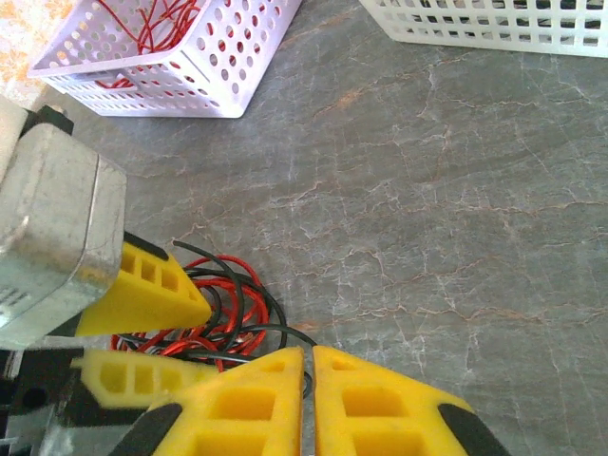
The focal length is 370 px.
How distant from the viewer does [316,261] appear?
0.748ft

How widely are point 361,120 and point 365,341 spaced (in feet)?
0.495

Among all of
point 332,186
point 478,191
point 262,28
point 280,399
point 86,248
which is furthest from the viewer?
point 262,28

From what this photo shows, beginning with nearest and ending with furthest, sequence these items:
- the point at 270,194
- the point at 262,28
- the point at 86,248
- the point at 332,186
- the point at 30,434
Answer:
1. the point at 86,248
2. the point at 30,434
3. the point at 332,186
4. the point at 270,194
5. the point at 262,28

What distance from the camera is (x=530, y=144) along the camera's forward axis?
0.657 ft

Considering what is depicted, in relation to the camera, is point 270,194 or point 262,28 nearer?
point 270,194

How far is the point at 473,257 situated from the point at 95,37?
18.66 inches

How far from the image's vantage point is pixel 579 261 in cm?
16.7

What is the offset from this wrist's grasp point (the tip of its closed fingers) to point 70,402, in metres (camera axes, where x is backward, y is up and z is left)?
(-0.019, -0.019, 0.073)

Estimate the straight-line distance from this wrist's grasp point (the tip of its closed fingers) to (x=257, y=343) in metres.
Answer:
0.117

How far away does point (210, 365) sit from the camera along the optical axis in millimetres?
182

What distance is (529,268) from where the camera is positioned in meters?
0.175

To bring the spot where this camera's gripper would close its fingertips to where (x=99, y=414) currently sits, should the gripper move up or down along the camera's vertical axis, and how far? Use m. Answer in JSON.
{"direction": "down", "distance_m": 0.025}

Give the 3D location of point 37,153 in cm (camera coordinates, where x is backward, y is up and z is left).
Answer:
(-8.3, 1.6, 6.1)

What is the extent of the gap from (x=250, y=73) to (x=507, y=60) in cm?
19.6

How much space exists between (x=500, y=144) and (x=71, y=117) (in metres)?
0.518

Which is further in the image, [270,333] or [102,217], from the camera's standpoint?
[270,333]

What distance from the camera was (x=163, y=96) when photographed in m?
0.326

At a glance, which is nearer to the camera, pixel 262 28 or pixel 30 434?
pixel 30 434

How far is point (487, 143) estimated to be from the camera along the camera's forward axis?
211 millimetres

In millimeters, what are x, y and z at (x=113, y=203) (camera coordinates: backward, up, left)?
(-98, 6, 52)

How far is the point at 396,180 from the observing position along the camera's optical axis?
8.96 inches

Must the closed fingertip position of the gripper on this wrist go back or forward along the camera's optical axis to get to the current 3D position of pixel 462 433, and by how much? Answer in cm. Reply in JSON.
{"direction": "back", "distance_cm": 3.8}

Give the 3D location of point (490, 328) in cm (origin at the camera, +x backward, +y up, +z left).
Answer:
(-17.2, -4.8, -8.5)

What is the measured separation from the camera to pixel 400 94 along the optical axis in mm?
256

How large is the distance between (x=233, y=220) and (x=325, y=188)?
0.075 metres

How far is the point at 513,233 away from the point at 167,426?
180 millimetres
